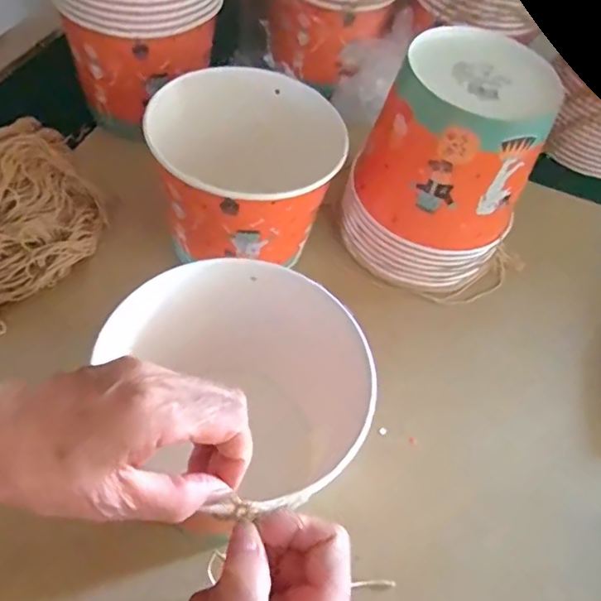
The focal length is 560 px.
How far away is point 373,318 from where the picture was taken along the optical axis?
53.6cm

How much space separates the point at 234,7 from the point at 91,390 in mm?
572

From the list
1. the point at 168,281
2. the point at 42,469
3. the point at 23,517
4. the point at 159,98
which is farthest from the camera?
the point at 159,98

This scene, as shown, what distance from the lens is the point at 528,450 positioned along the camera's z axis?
1.559 ft

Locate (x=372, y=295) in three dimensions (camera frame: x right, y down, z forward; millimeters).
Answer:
(70, -4, 549)

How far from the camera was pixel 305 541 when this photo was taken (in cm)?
27.9

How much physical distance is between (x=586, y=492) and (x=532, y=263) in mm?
240

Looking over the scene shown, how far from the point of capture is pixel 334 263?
560 mm

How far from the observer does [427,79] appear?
0.435m

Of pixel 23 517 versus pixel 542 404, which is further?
pixel 542 404

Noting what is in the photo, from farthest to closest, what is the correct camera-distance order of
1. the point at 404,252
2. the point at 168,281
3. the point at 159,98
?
the point at 404,252 → the point at 159,98 → the point at 168,281

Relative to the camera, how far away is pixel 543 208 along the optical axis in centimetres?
63.8

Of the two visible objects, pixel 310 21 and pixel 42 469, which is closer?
pixel 42 469

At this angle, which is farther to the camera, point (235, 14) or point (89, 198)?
point (235, 14)

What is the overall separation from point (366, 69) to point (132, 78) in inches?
11.11

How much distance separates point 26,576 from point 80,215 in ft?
0.977

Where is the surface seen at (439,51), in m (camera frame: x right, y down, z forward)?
(0.115, -0.206, 0.463)

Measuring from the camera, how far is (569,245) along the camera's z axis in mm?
612

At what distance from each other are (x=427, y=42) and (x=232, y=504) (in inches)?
15.43

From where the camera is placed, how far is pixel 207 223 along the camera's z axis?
44.9 centimetres

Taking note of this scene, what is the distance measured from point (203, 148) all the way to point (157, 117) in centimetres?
4.3

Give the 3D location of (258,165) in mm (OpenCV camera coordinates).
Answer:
(-35, -113, 469)

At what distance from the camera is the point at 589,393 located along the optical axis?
51.1 centimetres
